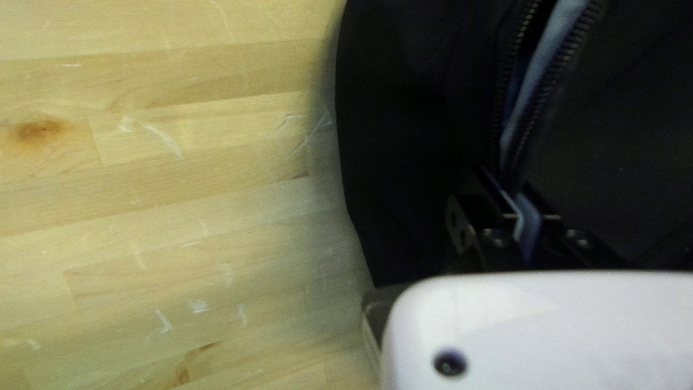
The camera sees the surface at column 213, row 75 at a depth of 8.1 inches.
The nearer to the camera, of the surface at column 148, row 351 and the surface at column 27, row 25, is the surface at column 27, row 25.
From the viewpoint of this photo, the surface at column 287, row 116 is 9.0 inches away.
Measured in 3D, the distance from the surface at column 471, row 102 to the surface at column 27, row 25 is 7.8 inches.
